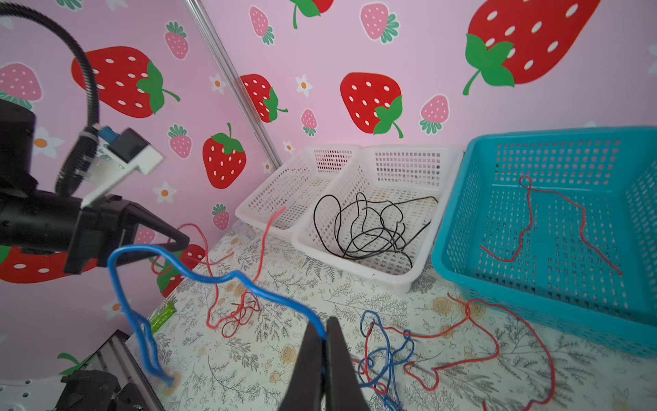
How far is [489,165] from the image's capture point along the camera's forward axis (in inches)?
19.77

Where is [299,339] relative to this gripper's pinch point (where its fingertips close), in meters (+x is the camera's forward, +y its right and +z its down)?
(0.333, -0.045, 0.193)

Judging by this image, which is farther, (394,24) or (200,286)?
(200,286)

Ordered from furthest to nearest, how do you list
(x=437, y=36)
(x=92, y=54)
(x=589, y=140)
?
(x=92, y=54)
(x=437, y=36)
(x=589, y=140)

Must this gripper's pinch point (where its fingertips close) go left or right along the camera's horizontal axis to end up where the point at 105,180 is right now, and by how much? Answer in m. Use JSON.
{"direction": "left", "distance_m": 0.239}

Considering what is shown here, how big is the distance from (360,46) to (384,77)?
92 mm

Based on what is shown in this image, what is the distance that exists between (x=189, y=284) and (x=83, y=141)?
54.0cm

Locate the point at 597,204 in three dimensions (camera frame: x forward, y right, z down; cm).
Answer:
(40.4, 48.1, 0.8)

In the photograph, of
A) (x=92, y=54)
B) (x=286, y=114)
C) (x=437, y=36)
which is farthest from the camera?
(x=286, y=114)

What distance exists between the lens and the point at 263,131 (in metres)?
0.944

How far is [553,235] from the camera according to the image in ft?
1.288

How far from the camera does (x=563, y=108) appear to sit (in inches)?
17.63

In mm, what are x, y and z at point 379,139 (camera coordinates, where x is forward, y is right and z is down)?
(706, 168, -173)

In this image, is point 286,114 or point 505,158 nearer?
point 505,158

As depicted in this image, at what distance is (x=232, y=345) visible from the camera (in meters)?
0.471

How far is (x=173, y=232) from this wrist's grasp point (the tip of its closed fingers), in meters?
0.284

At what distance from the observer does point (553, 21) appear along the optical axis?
390 millimetres

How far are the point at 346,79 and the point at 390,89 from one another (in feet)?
0.416

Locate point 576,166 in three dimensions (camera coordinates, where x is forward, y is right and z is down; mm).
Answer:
(424, 466, -57)

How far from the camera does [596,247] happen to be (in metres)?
0.357

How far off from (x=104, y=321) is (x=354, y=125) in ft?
2.837

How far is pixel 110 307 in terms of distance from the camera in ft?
2.032

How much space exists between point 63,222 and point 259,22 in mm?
671

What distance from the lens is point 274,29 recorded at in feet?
2.159

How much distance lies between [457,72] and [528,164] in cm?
23.3

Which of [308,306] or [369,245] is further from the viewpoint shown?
[369,245]

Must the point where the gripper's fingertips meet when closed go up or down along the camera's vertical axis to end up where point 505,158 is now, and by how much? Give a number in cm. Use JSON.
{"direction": "up", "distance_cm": 13.1}
